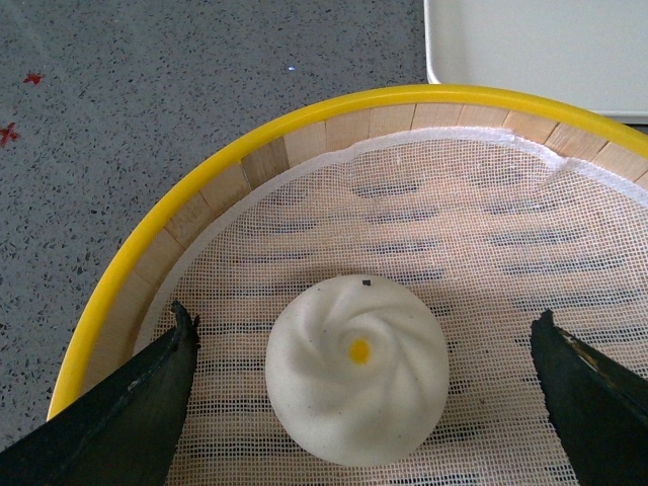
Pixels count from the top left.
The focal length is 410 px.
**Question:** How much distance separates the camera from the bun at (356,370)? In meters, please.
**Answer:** Roughly 0.106 m

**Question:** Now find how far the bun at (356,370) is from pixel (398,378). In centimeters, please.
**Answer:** Roughly 1.1 cm

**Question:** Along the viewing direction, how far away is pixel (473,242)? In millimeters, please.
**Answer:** Roughly 156 mm

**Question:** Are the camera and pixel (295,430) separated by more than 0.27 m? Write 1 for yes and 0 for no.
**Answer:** 0

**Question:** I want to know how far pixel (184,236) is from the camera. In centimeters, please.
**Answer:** Roughly 13.9 cm

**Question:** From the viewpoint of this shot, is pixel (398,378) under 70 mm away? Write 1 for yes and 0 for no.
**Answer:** 0

